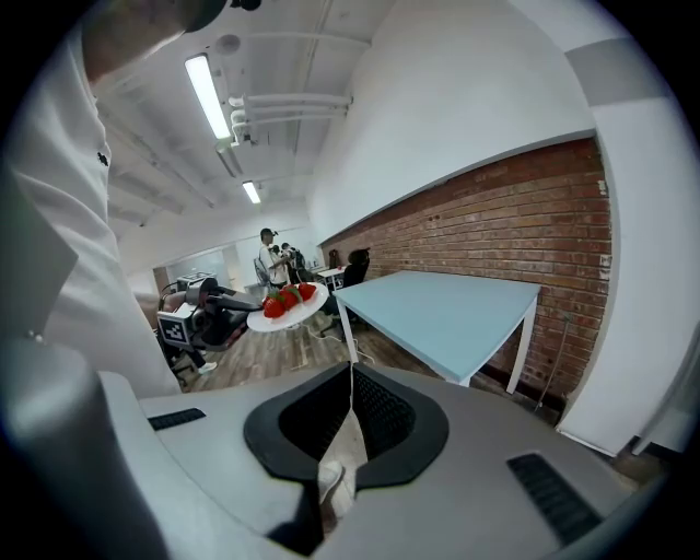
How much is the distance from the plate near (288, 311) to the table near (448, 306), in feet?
Around 2.2 ft, point to point.
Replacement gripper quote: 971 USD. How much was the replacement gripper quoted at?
The replacement gripper was quoted at 971 USD.
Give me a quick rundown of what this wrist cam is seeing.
Fisheye view of an indoor workspace with a wood-look floor, a white ceiling with strip lights and a brick lower wall on the right. A black gripper holds out a white plate of red strawberry-like items, with a pale blue table beside it. Someone in white is close on the left, and there are people standing in the background.
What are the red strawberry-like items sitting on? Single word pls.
Plate
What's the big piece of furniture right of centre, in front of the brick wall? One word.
Table
